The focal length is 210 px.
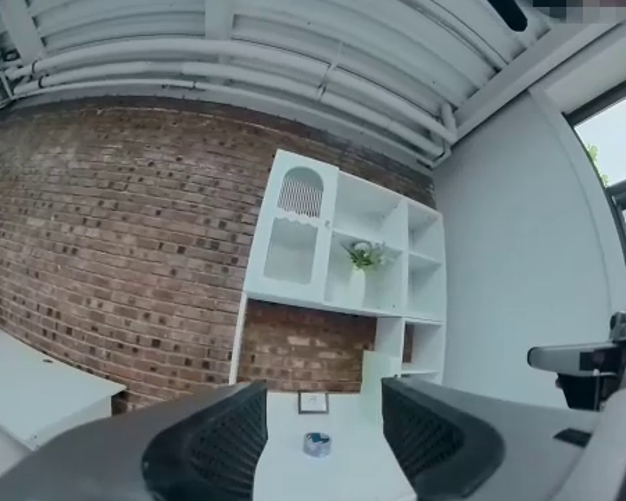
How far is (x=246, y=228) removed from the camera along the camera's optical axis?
44.79 inches

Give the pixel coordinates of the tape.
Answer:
(315, 443)

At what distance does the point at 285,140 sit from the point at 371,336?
1.42m

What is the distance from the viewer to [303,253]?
843 millimetres

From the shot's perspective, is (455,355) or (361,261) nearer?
(361,261)

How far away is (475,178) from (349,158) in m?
0.97

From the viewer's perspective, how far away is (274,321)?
1.03 m

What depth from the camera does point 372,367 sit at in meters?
0.91

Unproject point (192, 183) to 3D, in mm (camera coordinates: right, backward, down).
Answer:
(-699, -1129, -396)

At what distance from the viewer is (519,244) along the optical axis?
90.2 cm

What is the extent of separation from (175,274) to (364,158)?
1.50 metres

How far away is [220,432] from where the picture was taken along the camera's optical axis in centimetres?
5.1

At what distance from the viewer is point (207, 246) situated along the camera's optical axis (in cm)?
105.0

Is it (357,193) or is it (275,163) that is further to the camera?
(357,193)

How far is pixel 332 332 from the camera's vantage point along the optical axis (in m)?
1.09

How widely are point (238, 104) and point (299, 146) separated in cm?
59.0

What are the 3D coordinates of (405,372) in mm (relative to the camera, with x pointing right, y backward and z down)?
(431, -821, 564)
